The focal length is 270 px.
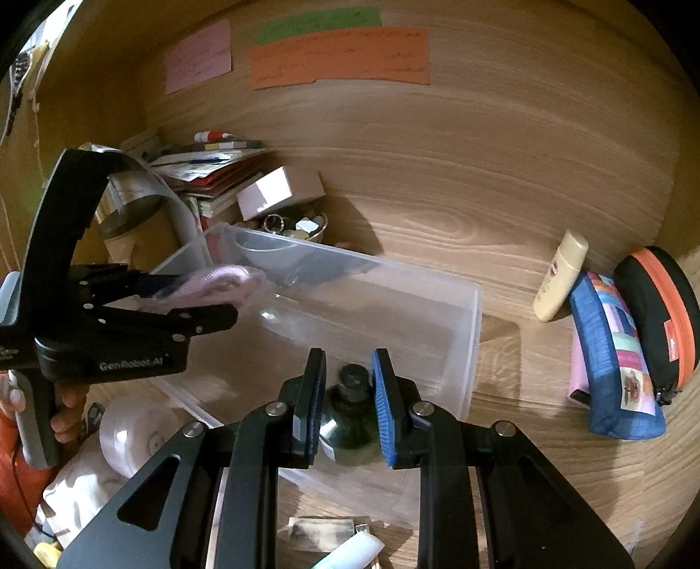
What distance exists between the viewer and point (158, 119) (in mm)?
304

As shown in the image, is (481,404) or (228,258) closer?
(481,404)

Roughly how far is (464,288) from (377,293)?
73 mm

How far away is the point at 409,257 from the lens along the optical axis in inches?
12.58

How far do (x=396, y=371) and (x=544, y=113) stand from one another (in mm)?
280

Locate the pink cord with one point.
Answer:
[210, 282]

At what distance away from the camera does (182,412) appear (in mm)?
176

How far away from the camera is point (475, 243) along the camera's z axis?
0.278 meters

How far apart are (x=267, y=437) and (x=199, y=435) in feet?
0.069

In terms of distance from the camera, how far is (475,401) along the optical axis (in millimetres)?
186

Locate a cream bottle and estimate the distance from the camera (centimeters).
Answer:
[560, 276], 20.5 centimeters

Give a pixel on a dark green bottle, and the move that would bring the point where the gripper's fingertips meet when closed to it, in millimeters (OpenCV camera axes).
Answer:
(350, 416), offset (1, 18, -20)

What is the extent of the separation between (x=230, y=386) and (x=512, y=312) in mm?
290

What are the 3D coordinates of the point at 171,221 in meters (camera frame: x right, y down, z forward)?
(-0.205, -0.081, 0.262)

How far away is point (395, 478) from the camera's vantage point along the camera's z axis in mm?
140

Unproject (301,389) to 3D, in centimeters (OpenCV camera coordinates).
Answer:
(-1.6, 3.4, 8.8)

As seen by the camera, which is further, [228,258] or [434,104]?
[228,258]

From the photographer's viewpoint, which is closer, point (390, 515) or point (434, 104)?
point (390, 515)

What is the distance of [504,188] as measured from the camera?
8.98 inches

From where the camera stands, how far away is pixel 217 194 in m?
0.241
